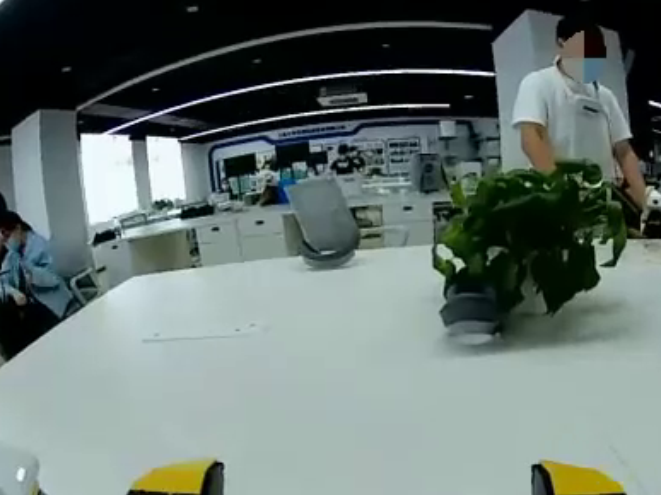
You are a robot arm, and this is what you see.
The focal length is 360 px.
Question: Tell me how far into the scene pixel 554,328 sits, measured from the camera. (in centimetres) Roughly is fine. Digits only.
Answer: 52

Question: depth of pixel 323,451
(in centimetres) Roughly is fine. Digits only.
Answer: 34

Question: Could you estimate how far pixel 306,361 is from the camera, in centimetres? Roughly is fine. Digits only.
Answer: 54

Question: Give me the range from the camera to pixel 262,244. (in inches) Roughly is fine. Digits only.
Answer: 113

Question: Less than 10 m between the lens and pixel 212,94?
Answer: Yes.

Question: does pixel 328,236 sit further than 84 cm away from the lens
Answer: Yes.

